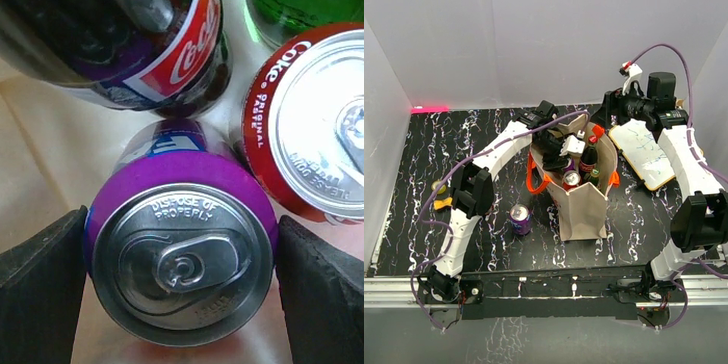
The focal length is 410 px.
Do you need to move left to be aligned with the red Coke can at (352,125)? Answer: No
How far would the fingers have to move in a straight line to touch the purple can at (180,255) in mm? Leave out the unit. Answer: 36
Determine the left-right offset of the cola bottle at (71,5) from the fingertips. I need it in mm. Answer: left 18
